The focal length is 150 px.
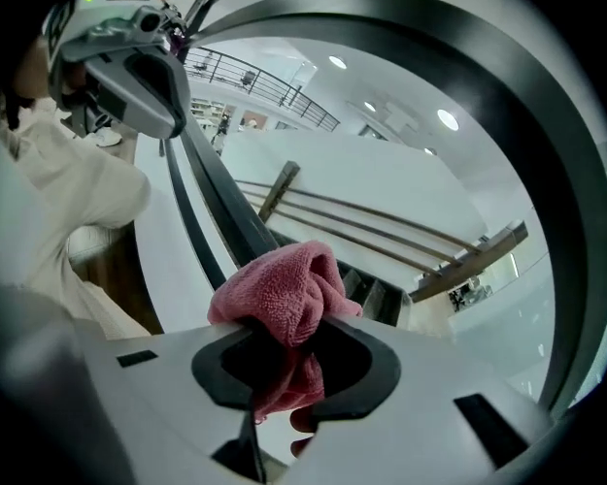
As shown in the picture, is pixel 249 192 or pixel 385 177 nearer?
pixel 385 177

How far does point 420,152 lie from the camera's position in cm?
102.6

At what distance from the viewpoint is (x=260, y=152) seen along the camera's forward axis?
7.199 feet

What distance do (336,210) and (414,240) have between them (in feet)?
2.893

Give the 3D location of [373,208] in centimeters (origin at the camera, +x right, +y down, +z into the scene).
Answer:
(72.4, -35.2, 142.5)

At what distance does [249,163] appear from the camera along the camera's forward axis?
243.4cm

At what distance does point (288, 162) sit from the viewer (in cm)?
176.6

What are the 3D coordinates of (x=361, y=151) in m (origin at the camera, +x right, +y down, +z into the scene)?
(0.618, -0.946, 1.343)

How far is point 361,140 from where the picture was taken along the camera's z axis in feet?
4.291

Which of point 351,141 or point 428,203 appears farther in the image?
point 351,141

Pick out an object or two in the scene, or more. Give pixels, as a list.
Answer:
- dark rail (209, 197)
- cloth (281, 288)

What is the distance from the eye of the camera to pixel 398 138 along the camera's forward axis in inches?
205.07

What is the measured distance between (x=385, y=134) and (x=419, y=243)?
293.66 inches

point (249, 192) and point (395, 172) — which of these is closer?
point (395, 172)

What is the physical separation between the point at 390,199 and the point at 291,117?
19.222 feet

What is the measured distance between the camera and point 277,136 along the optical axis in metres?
1.913

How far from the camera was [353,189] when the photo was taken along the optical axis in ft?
4.939

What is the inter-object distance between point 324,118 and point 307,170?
22.323 feet
